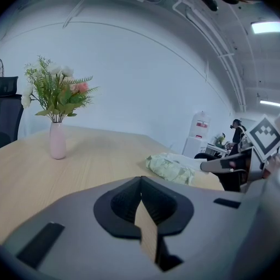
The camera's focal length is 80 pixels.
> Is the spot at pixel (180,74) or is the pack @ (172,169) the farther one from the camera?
the spot at pixel (180,74)
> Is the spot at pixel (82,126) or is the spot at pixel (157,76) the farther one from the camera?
the spot at pixel (157,76)
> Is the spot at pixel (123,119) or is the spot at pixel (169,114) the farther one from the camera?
the spot at pixel (169,114)
